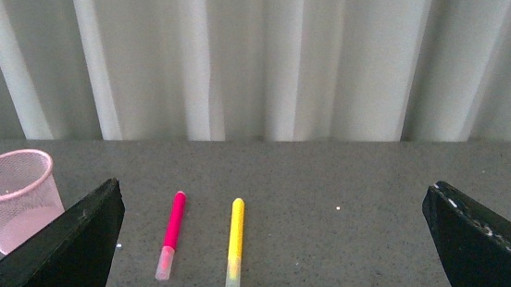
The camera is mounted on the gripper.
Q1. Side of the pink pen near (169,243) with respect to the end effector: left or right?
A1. left

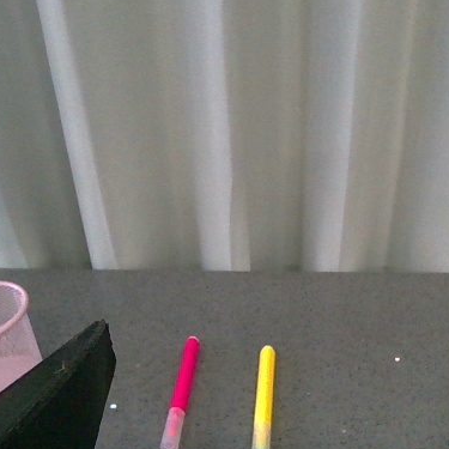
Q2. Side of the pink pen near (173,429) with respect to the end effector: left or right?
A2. left

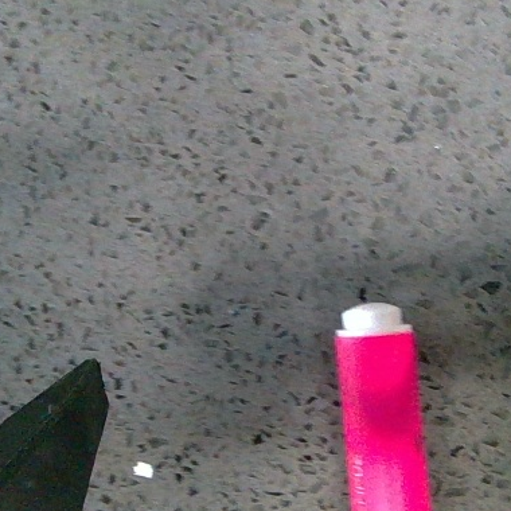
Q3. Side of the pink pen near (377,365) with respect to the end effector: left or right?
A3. right

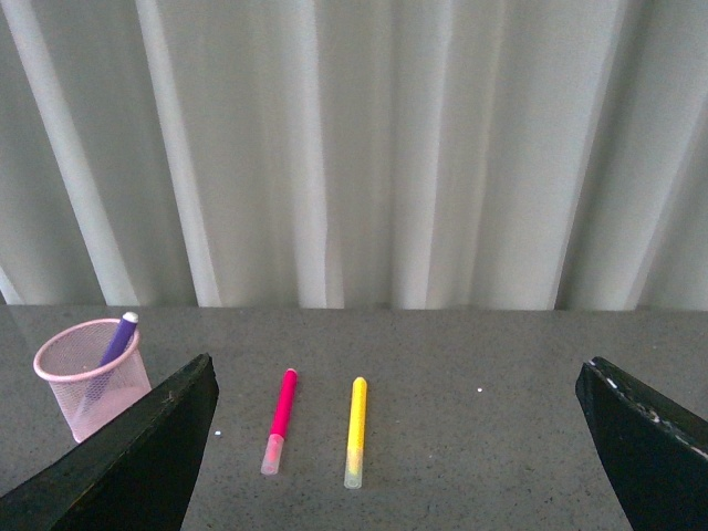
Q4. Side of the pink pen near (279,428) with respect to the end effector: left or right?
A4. left

